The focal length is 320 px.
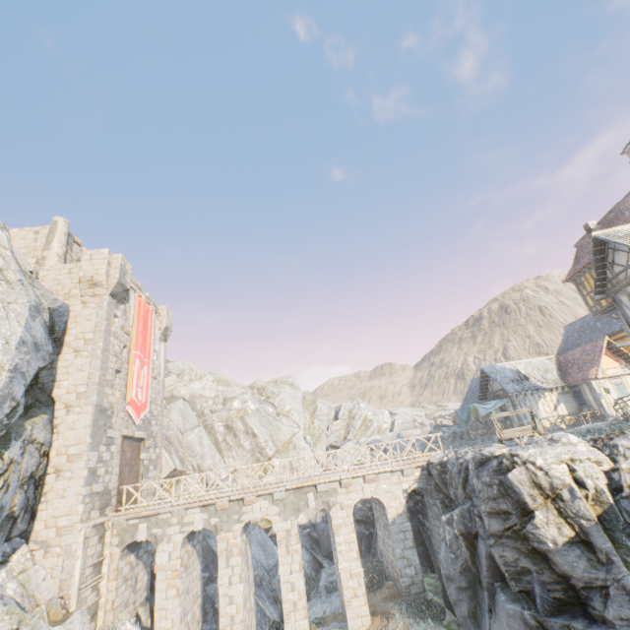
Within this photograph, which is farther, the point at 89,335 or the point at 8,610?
the point at 89,335

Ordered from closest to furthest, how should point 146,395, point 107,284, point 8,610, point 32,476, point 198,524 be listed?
1. point 8,610
2. point 32,476
3. point 198,524
4. point 107,284
5. point 146,395

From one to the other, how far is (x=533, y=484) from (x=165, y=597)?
676 inches

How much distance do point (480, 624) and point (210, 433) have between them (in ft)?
86.7

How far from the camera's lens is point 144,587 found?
17.8m

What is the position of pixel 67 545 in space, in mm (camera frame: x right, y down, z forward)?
(-10886, 10151, 13852)

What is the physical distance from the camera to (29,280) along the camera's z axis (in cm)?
1622

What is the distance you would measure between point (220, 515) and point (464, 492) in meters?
12.2

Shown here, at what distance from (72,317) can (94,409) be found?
5.74 meters

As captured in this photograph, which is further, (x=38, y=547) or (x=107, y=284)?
(x=107, y=284)

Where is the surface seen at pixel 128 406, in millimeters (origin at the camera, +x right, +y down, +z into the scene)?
(-11492, 5610, 19406)

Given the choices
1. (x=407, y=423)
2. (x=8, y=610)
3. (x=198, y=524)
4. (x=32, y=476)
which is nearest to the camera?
(x=8, y=610)

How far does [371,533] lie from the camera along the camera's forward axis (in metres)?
26.6

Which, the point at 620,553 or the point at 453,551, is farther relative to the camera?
the point at 453,551

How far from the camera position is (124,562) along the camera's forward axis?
16266 mm

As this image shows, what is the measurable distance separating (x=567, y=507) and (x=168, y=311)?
90.9 feet

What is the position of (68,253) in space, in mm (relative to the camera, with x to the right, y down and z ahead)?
(-18641, -4651, 23812)

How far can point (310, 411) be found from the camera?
42.4 metres

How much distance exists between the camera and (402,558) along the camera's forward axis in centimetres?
1628

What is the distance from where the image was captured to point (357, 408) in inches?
1633

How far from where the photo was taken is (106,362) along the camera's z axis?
701 inches

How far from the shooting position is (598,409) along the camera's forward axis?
81.1 feet

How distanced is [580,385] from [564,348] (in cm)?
847
